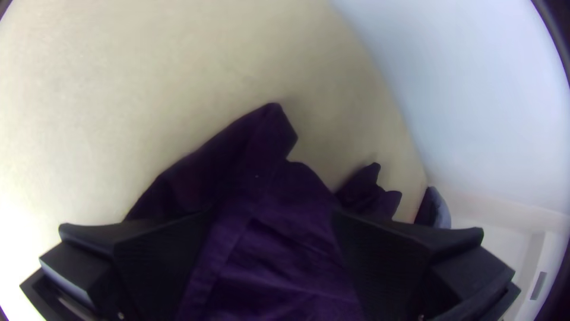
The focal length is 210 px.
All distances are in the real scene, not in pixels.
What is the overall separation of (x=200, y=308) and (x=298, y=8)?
0.820 feet

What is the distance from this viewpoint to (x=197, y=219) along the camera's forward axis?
0.09 meters

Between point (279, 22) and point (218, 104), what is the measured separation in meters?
0.09

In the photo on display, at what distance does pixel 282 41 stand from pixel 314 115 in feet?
0.22

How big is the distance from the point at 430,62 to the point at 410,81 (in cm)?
7.6

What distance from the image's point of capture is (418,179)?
456 millimetres

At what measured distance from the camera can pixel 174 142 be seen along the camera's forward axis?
107 millimetres

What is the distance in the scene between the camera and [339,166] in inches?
7.93

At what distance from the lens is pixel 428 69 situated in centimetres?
27.7

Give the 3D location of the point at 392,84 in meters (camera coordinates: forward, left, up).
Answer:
(0.375, -0.273, 0.178)

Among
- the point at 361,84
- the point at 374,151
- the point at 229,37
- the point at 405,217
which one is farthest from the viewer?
the point at 405,217

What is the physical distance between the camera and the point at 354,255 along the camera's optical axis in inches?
3.16

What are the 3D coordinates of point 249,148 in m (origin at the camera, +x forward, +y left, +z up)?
(0.117, 0.012, 0.009)

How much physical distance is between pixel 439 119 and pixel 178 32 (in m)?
0.57

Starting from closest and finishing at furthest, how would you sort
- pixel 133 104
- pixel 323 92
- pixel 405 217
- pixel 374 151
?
1. pixel 133 104
2. pixel 323 92
3. pixel 374 151
4. pixel 405 217

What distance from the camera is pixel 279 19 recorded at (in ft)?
0.44

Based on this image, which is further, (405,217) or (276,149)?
(405,217)

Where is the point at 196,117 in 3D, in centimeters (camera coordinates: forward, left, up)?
(11.3, 4.4, 2.8)

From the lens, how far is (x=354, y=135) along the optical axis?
21.2cm

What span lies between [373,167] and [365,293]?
0.18 m

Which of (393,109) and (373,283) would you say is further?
(393,109)

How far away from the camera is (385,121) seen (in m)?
0.26
